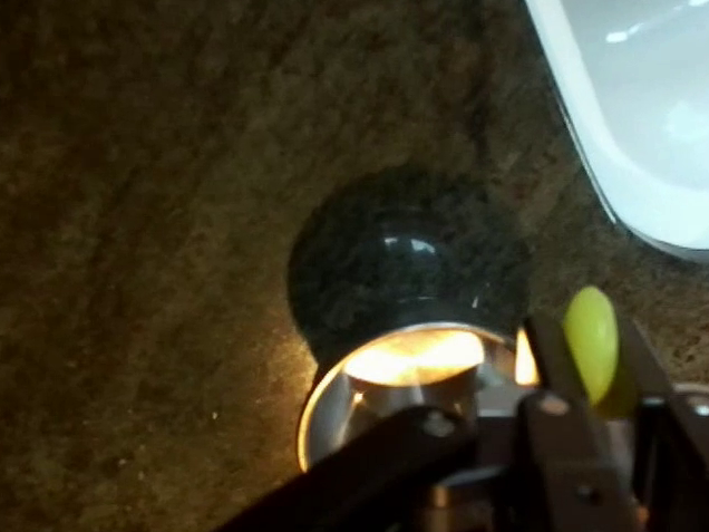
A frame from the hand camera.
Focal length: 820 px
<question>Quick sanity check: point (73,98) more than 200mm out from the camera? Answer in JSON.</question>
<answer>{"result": true}</answer>
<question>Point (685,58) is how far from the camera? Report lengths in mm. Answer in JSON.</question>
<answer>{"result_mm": 461}</answer>
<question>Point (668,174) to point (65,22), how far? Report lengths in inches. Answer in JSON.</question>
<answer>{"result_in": 9.9}</answer>
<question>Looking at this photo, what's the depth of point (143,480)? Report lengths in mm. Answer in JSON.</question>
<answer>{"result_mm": 350}</answer>
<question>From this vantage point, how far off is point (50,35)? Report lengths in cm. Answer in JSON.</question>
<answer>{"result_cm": 28.0}</answer>
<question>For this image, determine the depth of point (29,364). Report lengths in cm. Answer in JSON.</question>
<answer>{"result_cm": 32.6}</answer>
